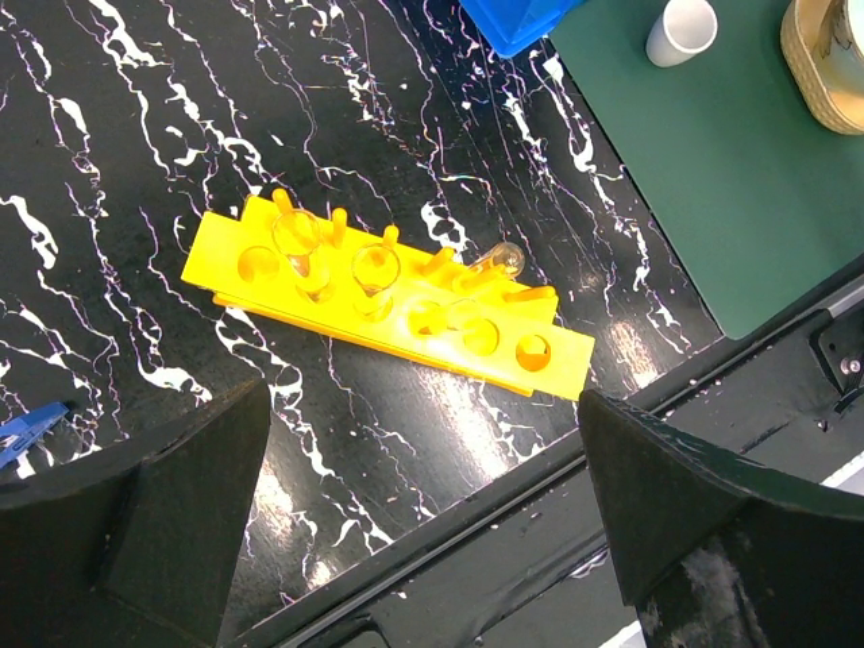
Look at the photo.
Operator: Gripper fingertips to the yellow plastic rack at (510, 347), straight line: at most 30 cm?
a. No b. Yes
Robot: b
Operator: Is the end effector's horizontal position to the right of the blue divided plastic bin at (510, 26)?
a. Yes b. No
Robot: b
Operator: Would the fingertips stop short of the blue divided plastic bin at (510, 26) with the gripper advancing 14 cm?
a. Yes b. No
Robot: a
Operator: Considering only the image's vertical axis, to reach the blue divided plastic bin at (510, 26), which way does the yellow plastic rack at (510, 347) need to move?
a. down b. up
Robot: b
